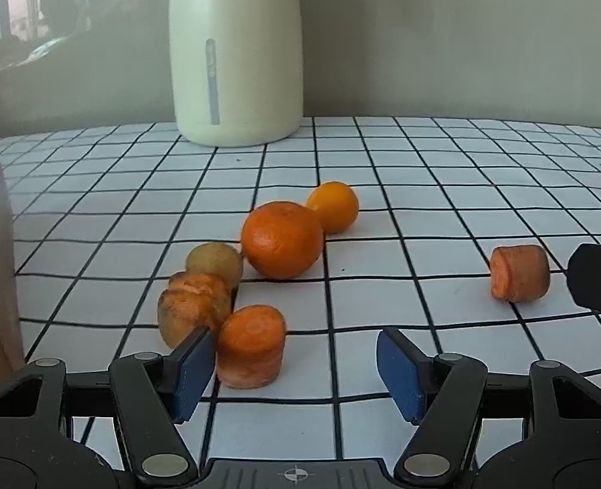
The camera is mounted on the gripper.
depth of the spot at [108, 325] -> approx. 20.1 cm
For the spot at [234, 289] and the spot at [349, 351], which is farther from the camera? -> the spot at [234, 289]
Check: the spot at [233, 162] nearer than 80 cm to camera? -> yes
Tell me whether the spot at [478, 183] is closer to the camera than the spot at [194, 122]. -> yes
